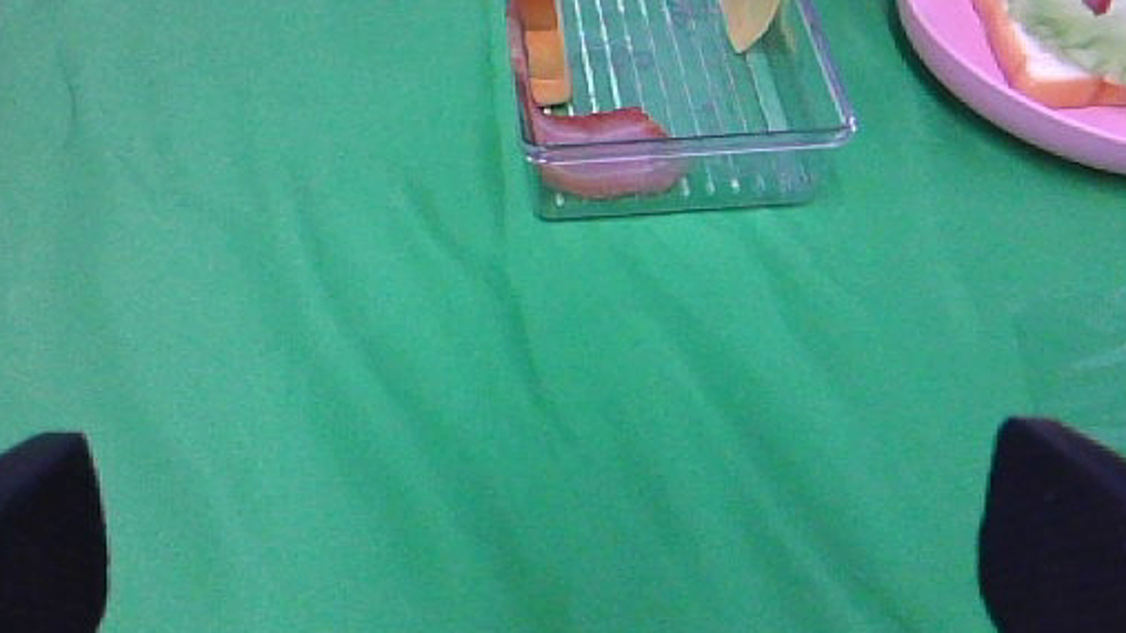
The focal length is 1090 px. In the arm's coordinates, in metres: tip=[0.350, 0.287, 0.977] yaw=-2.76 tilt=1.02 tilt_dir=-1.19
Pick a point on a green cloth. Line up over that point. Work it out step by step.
Green cloth: pixel (280, 396)
Where the gripper would land: below the picture
Offset right in the picture ≈ -0.089 m
Offset up in the picture ≈ 0.147 m
Picture right, in the arm's axes = (cos(yaw), sin(yaw)) = (cos(-2.76), sin(-2.76)) = (-0.928, -0.372)
Picture up, in the arm's axes = (-sin(yaw), cos(yaw)) = (0.372, -0.928)
Move = offset right · picture right + offset up · picture up = -0.089 · (-0.928, -0.372) + 0.147 · (0.372, -0.928) = (0.137, -0.103) m
Goal = tip + move = (0.350, 0.287) + (0.137, -0.103) = (0.487, 0.184) m
Distance to move = √(0.137² + (-0.103)²) = 0.171 m
Lined up before the move (within 0.02 m)? 0.171 ≥ 0.02, so no
